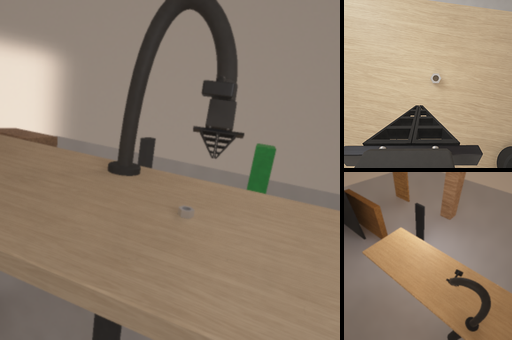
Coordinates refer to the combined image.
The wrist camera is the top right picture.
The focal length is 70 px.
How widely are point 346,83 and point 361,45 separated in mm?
119

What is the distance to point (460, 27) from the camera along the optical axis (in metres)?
0.223

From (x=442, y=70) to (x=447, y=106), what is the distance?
0.335ft

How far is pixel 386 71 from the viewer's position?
21.7cm

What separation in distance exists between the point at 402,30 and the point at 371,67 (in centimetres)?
14.4

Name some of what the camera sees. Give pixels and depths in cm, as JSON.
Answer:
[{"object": "nut", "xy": [435, 75], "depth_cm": 20.4}]

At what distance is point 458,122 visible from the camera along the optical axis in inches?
8.04

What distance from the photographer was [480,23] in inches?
8.77

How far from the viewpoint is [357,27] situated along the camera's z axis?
22.7 centimetres

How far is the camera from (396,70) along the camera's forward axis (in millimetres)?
216

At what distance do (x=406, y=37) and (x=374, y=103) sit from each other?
0.212 meters

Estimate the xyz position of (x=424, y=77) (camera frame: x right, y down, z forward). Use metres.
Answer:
(-0.009, -0.018, 0.214)

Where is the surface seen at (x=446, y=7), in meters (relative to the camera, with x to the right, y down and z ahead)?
(0.056, -0.233, 0.228)

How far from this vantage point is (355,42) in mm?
224

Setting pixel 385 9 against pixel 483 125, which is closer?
pixel 483 125

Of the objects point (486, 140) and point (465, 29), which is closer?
point (486, 140)

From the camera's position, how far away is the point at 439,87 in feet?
0.694
